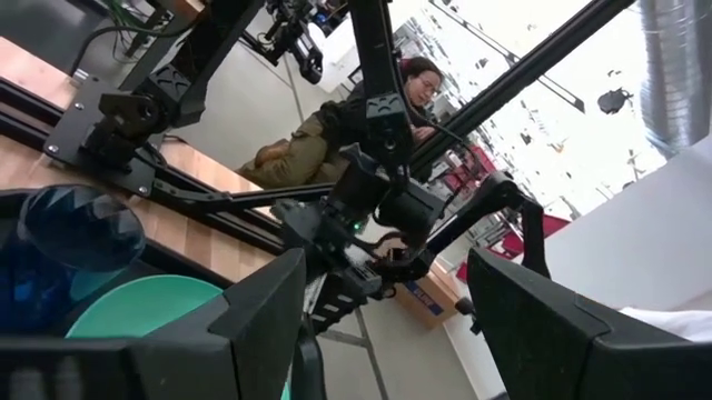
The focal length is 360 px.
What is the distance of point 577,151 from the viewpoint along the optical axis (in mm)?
4018

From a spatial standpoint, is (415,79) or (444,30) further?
(444,30)

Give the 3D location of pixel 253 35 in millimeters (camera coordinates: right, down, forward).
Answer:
(-487, -778, 1657)

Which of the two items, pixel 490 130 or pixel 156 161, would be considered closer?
pixel 156 161

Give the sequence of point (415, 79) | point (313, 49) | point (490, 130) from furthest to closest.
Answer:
point (490, 130) → point (415, 79) → point (313, 49)

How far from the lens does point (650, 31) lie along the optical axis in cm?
264.7

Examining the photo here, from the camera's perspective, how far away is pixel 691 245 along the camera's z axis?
2.687 meters

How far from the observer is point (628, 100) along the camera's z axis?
358.1 cm

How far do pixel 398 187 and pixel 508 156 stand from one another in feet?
15.060

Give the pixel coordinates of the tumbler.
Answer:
(67, 240)

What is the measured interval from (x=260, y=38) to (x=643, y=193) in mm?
3313

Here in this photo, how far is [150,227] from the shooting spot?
0.492 meters

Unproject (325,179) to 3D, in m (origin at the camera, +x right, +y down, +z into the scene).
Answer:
(-0.183, -0.130, 1.994)

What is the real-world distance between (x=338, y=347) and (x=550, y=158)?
351.9 centimetres

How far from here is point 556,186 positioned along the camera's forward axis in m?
4.252

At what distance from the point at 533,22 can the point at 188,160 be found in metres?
5.045

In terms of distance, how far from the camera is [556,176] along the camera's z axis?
4237mm

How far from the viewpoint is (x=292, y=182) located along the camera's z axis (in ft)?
6.429
